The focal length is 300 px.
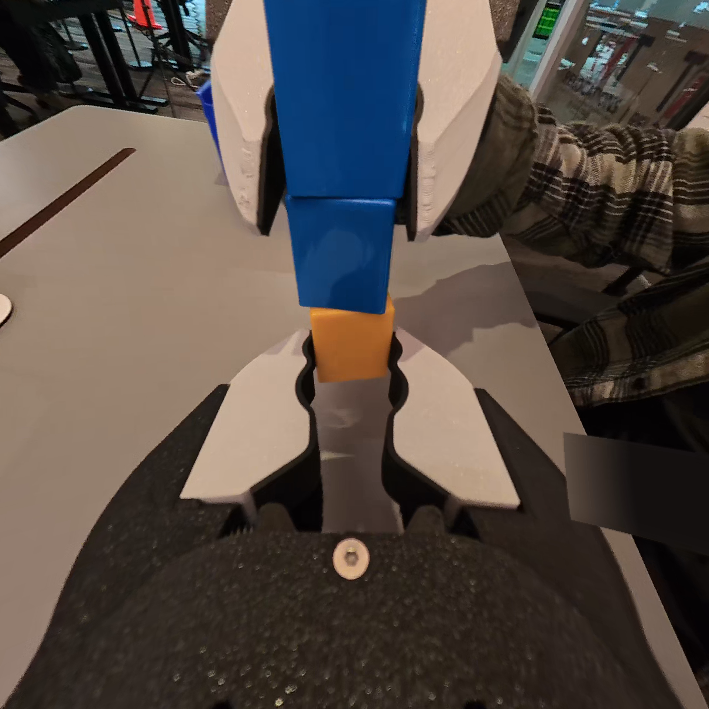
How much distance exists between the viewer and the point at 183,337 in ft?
0.899

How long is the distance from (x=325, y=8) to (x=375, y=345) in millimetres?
88

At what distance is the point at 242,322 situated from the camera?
0.293 meters

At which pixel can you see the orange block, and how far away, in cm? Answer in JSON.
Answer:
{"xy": [351, 345], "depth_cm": 11.5}

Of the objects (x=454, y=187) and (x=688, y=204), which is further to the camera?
(x=688, y=204)

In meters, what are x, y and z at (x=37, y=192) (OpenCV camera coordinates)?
(-0.404, -0.206, 0.379)

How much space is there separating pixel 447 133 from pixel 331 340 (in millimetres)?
71

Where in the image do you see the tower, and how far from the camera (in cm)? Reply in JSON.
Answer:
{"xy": [341, 184], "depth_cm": 7.7}

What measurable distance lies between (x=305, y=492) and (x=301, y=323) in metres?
0.238

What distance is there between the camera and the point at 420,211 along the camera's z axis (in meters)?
0.078

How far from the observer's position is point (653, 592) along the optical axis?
19.6cm

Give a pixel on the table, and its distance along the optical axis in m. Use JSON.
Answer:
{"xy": [134, 307], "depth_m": 0.289}

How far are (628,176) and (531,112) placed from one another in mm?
112

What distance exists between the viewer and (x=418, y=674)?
0.038 metres

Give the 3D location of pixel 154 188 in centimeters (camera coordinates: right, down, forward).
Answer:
(-28.1, -23.4, 41.8)

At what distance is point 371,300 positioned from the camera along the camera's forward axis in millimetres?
101

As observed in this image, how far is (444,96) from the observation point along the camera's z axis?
0.077 metres

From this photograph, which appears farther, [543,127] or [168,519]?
[543,127]

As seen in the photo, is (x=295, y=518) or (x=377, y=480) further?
(x=377, y=480)

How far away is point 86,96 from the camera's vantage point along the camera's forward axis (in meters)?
2.409
